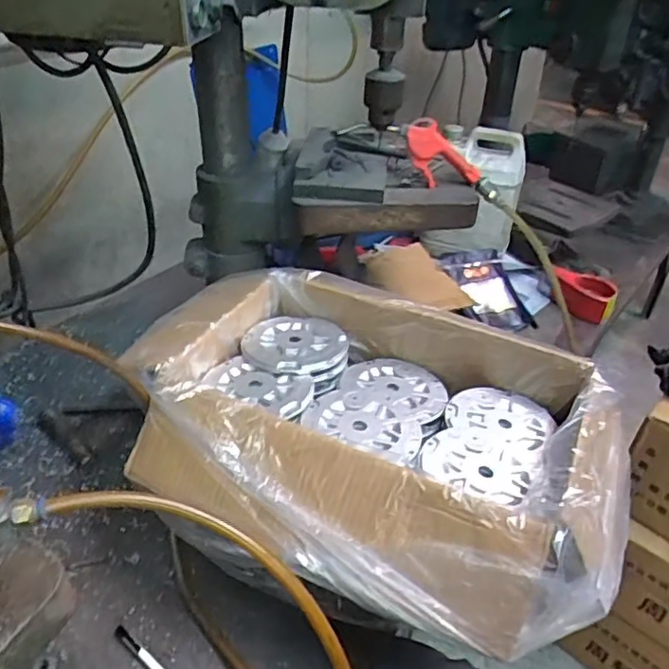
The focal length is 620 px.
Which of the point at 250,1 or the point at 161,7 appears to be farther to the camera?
the point at 250,1

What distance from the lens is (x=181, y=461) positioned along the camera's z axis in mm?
672

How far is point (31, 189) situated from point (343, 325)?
81.5 cm

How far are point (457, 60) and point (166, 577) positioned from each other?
139.8cm

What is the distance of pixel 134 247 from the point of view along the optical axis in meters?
1.431

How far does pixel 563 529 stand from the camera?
0.519 metres

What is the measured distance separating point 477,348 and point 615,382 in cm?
144.6

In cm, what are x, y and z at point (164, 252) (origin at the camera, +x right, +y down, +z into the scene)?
(-41.0, -19.8, 148.8)

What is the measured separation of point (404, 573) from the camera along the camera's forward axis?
55.2 cm

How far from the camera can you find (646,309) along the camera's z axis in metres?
2.164

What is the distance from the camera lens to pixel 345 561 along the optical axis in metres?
0.573

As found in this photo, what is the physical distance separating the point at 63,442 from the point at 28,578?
1.769 ft

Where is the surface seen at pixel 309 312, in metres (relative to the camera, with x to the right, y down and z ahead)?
(-0.035, -0.031, 0.863)

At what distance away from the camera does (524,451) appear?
0.691 meters

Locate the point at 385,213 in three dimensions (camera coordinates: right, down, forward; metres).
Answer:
(0.068, -0.163, 0.830)

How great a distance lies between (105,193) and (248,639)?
94.8 cm

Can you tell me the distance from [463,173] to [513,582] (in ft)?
1.846

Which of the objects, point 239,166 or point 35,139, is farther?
point 35,139

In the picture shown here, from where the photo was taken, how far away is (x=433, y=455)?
0.655 metres

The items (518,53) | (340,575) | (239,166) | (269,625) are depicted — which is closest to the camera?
(340,575)

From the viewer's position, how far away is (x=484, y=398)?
2.479 feet

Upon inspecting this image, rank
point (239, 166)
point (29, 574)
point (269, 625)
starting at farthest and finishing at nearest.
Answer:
1. point (239, 166)
2. point (269, 625)
3. point (29, 574)

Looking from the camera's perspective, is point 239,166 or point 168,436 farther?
point 239,166
